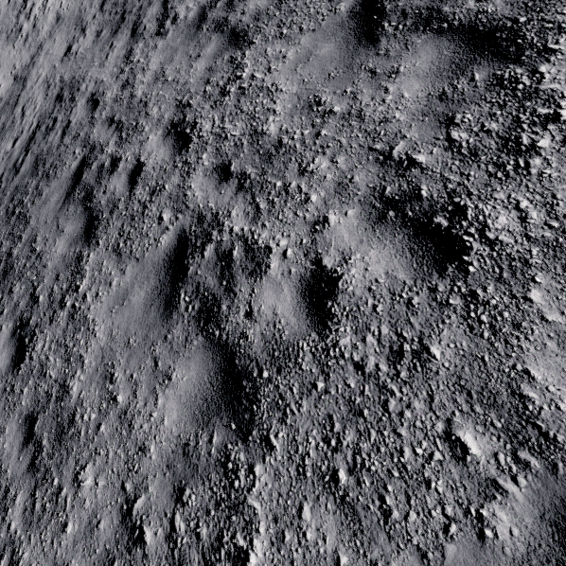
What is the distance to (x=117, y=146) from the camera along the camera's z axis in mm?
5746

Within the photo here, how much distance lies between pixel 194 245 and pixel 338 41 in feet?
10.9

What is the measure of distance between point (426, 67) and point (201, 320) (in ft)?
11.7

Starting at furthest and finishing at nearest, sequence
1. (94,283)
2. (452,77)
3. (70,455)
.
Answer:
1. (94,283)
2. (70,455)
3. (452,77)

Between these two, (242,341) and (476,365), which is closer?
(476,365)

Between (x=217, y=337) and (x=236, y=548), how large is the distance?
1.66 metres

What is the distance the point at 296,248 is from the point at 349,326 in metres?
0.97

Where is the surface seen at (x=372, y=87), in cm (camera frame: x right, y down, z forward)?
(101, -221, 342)

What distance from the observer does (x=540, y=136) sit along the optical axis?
2.41m

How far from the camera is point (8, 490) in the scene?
357 cm

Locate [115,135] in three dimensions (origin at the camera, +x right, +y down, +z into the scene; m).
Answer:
(-3.32, -2.93, 5.95)

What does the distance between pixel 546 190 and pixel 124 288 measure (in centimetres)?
450

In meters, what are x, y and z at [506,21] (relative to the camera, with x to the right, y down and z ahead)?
(2.18, -2.56, 2.96)

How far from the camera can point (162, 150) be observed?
4945 millimetres

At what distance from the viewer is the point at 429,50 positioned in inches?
128

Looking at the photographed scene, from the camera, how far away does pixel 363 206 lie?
2.88 metres

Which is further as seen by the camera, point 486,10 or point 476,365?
point 486,10

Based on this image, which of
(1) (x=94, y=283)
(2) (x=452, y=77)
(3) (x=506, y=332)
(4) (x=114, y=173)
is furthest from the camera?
(4) (x=114, y=173)

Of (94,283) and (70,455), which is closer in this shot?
(70,455)

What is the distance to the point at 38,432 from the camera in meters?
3.73

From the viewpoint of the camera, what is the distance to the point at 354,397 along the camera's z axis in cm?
230

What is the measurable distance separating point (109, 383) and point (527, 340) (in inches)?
157

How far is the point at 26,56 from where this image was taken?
1117 centimetres
